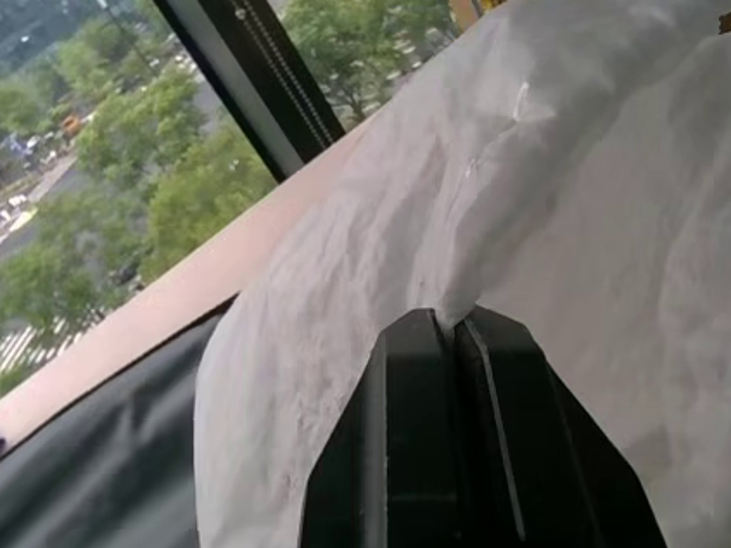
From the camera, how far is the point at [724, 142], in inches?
approximately 5.3 inches

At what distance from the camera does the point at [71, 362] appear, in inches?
approximately 19.3 inches

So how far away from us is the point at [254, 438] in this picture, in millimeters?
approximately 150 millimeters

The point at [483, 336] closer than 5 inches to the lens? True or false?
true

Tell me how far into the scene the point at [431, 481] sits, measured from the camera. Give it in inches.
approximately 2.5 inches

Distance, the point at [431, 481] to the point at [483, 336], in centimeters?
approximately 2.4 centimeters

